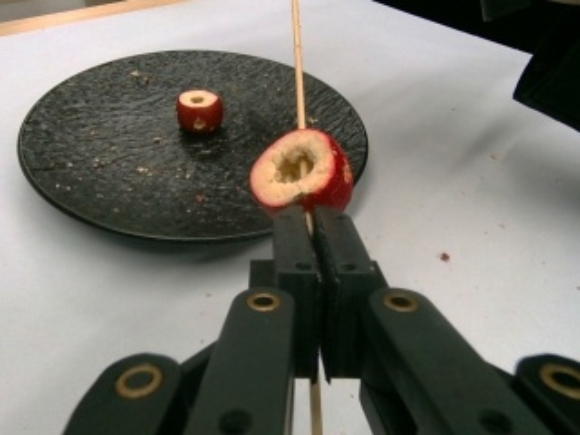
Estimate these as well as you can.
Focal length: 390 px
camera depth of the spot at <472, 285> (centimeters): 20.6
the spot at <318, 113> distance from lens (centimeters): 27.9
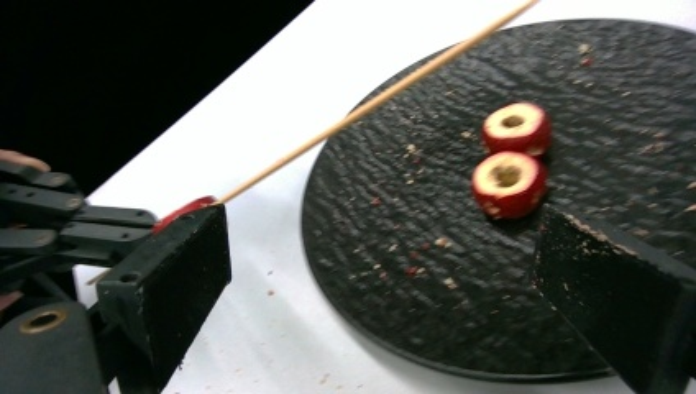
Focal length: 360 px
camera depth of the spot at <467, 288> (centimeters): 14.7
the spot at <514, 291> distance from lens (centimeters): 13.7
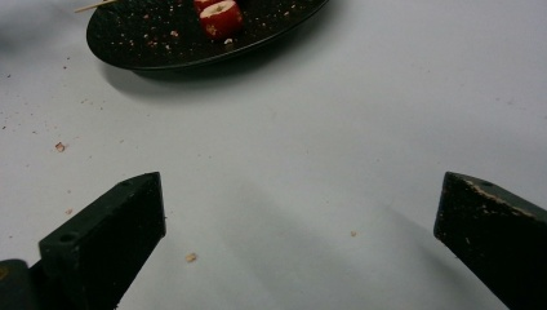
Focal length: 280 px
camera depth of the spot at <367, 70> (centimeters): 17.0
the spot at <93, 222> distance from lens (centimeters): 6.0
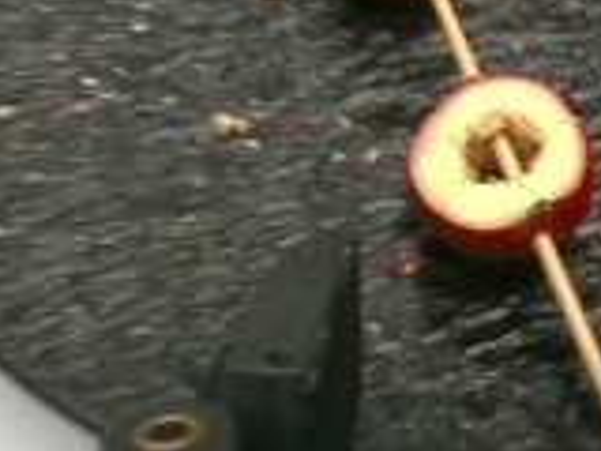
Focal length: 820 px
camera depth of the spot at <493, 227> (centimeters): 12.1
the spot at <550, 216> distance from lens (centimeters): 12.1
